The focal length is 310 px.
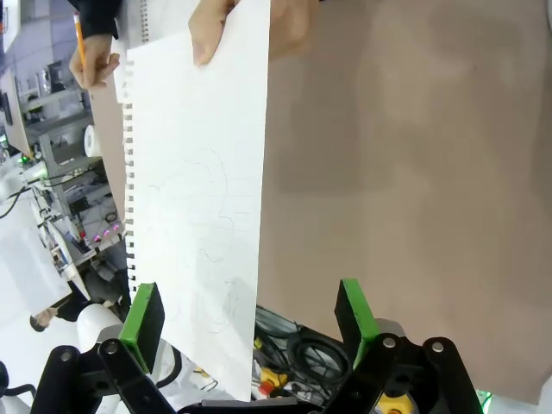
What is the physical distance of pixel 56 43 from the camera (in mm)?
1870

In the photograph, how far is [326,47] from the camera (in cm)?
26.6

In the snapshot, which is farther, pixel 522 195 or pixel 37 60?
pixel 37 60

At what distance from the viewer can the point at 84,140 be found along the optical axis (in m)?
1.850

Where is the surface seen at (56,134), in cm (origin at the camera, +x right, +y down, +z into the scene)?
(-140.8, -51.8, 161.6)

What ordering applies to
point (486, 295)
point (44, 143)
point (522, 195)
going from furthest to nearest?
1. point (44, 143)
2. point (486, 295)
3. point (522, 195)

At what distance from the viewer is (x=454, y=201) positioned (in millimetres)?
260

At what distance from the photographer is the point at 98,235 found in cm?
217.3

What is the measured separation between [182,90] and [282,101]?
0.542 feet

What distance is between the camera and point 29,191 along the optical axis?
5.742 ft

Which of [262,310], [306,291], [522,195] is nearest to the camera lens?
[522,195]

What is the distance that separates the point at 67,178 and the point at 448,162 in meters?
2.181

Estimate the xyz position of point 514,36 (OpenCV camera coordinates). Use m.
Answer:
(0.186, -0.139, 0.163)

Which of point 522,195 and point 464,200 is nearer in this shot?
point 522,195

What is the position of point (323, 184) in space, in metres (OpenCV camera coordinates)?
(0.052, -0.034, 0.342)

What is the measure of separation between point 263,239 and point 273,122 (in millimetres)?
171

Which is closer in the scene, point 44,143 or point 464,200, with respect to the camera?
point 464,200

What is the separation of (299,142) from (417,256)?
177 mm

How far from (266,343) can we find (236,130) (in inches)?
29.40

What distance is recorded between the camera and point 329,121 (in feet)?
0.994

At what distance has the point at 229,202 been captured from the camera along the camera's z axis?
0.166 meters

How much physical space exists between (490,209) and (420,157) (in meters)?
0.082

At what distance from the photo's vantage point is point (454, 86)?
21.6cm
